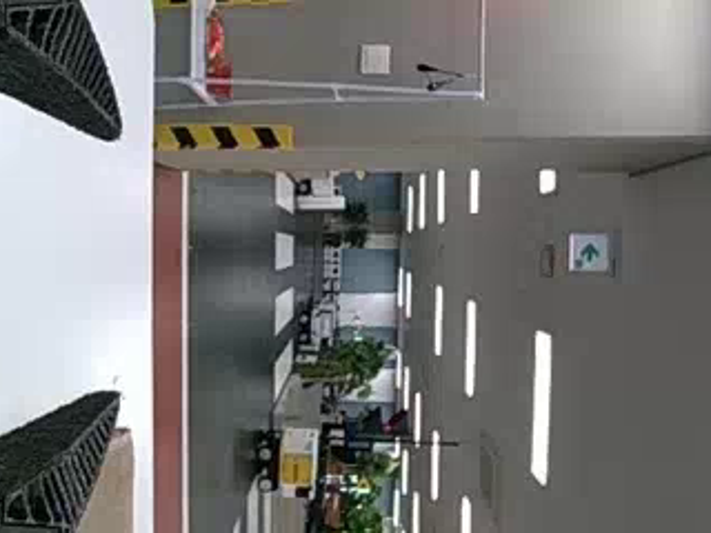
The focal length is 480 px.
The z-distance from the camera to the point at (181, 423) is 3.11 metres.
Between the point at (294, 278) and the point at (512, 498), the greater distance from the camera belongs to the point at (294, 278).
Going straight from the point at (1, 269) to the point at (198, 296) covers 3.26 metres.
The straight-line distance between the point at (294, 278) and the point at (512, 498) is 5.20 metres.
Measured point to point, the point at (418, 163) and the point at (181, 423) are 2.24 metres apart.
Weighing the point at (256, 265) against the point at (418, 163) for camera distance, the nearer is the point at (418, 163).
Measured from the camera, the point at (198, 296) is 3.49 metres away.
